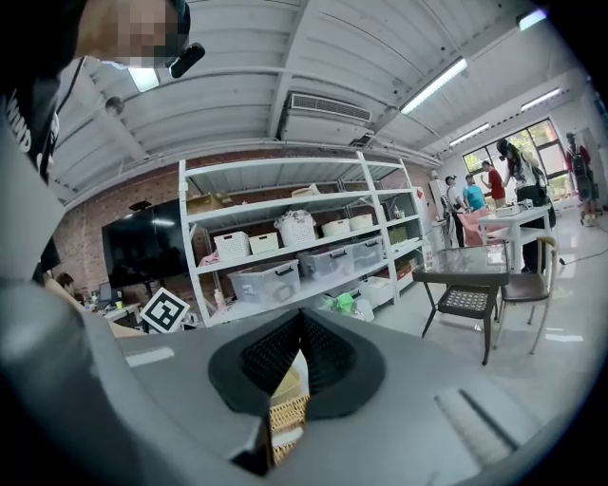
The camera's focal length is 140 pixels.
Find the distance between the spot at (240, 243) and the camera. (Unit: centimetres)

112.3cm

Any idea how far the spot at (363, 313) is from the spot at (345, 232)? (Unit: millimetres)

790mm

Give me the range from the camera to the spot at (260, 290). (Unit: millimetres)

1001mm

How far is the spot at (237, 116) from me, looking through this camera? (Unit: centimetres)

140.7cm

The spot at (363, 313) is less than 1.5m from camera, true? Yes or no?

yes

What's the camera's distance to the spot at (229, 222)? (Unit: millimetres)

1397mm

